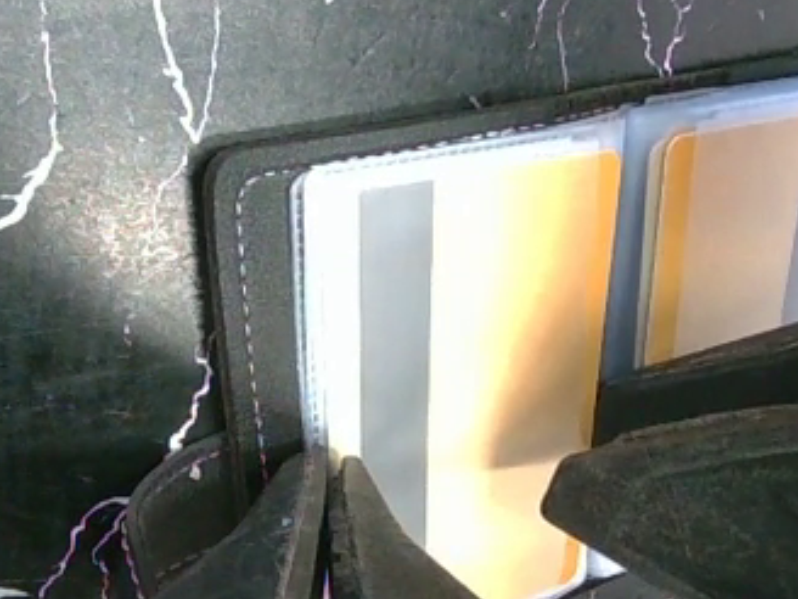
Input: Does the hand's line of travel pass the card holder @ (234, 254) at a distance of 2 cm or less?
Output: no
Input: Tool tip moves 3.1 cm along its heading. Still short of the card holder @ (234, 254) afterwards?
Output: no
